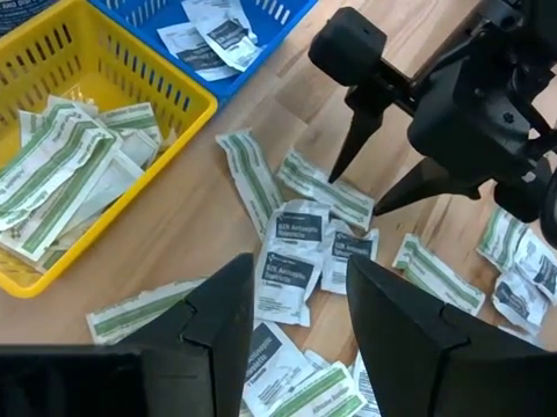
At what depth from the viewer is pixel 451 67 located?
0.671 ft

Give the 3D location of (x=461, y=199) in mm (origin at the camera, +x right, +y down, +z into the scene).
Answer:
(167, -8, 347)

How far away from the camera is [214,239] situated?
263mm

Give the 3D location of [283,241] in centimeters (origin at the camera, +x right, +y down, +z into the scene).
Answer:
(0.4, 2.4, 27.7)

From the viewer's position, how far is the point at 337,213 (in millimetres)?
299

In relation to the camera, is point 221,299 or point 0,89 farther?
point 0,89

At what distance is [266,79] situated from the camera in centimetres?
32.2

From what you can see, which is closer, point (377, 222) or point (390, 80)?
point (390, 80)

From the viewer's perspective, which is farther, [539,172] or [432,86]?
[539,172]

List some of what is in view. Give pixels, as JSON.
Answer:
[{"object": "blue bin", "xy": [263, 16]}, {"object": "yellow bin", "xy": [124, 217]}]

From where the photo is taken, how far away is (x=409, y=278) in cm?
30.2

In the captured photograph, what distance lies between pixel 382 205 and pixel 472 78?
0.125 metres

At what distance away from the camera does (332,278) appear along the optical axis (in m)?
0.279

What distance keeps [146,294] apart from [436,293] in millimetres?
224

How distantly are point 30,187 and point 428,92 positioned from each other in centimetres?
23.0

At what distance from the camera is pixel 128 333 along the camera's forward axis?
22.5cm

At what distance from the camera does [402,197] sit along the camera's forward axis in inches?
11.30

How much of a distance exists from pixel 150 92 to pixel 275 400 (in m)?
0.220
